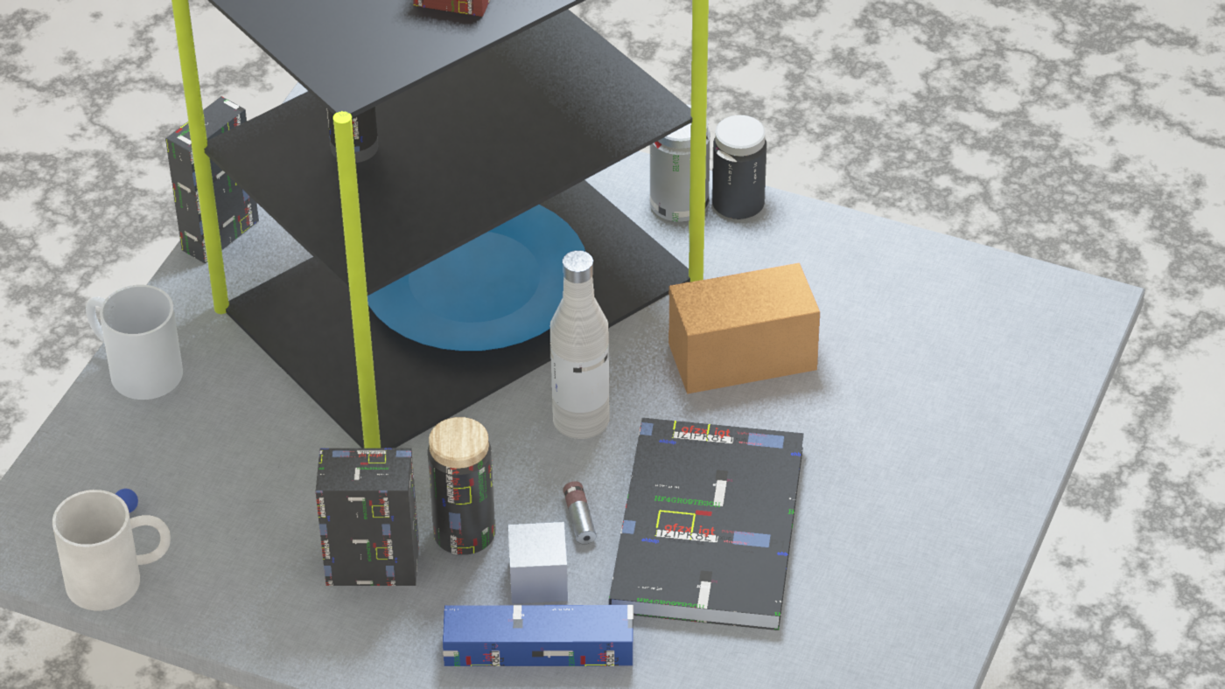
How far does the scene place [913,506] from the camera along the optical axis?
3.217 m

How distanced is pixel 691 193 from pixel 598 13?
1605 mm

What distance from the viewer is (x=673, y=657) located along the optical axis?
10.103 ft

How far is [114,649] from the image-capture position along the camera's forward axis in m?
4.021

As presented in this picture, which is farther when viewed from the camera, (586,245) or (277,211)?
(586,245)

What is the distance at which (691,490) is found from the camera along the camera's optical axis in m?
3.205

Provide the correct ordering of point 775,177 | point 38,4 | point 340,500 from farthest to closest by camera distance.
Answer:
point 38,4
point 775,177
point 340,500

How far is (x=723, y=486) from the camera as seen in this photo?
320.8cm

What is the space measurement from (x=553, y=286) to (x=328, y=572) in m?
0.470

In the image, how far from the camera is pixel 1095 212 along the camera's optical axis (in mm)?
4588

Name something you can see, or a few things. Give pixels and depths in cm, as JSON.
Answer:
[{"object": "mug", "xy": [138, 340], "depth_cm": 327.0}, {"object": "plate", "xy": [485, 287], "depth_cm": 343.5}]

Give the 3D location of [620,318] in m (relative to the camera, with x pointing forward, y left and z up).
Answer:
(3.408, -0.009, 0.028)

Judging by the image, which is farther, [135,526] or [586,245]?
[586,245]

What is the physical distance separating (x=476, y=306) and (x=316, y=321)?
0.175 metres

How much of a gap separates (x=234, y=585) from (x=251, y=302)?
400 mm

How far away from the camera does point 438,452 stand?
3.076 meters

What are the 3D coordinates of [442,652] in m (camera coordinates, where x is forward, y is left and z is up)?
(3.086, 0.168, -0.305)

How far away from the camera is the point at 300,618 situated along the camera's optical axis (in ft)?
10.231
